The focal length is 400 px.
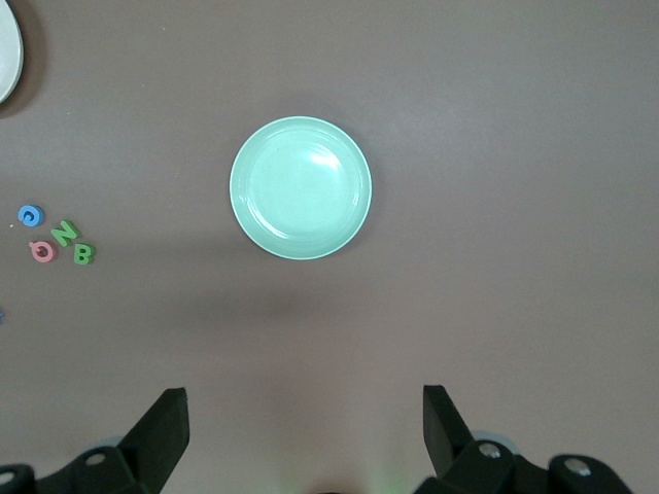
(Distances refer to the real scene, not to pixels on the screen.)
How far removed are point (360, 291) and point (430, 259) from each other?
0.377 ft

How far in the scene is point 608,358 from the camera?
0.612 metres

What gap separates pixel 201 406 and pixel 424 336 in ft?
1.244

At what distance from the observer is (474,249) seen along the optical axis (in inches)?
23.15

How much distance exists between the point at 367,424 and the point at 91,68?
677 mm

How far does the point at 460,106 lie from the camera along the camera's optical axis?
0.552 meters

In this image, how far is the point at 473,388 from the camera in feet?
2.062

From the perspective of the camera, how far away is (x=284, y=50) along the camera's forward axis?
546 millimetres

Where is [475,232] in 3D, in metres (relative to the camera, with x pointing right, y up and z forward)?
(0.210, 0.024, 0.583)

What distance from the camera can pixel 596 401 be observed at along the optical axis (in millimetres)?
626

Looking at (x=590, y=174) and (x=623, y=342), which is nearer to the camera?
(x=590, y=174)

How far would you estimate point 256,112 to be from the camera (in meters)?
0.562

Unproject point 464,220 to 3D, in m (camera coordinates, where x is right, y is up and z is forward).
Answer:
(0.194, 0.041, 0.581)

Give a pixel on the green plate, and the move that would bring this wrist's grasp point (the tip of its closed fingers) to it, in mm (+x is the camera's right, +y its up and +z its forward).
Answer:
[299, 188], offset (-37, 146, 413)

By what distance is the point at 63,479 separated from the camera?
10.1 cm

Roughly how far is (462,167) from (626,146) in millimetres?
229

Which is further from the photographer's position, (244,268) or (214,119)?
(244,268)
